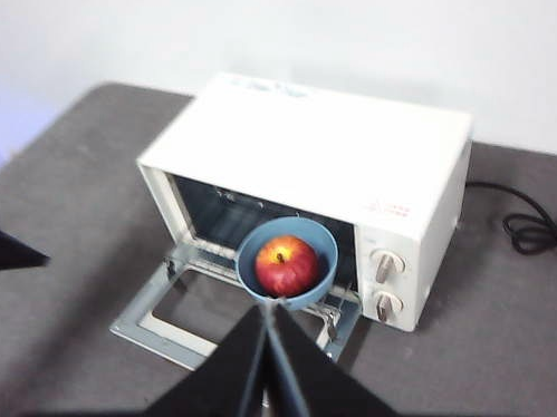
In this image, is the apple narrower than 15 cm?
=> yes
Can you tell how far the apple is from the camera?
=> 55.7 cm
